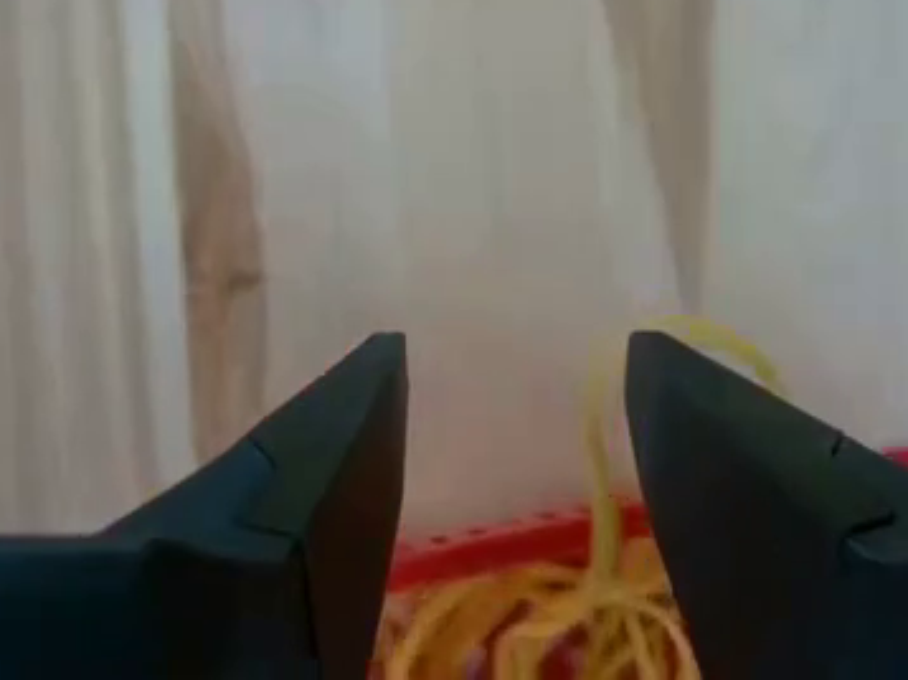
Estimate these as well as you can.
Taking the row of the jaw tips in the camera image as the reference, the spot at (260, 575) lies below it.
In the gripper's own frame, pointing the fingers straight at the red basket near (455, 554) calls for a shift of 1.0 centimetres to the left and 5.7 centimetres down.
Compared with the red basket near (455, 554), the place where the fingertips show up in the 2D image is higher.
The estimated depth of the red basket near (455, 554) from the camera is 15.7 centimetres.
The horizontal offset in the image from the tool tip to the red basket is 1.0 centimetres to the left.
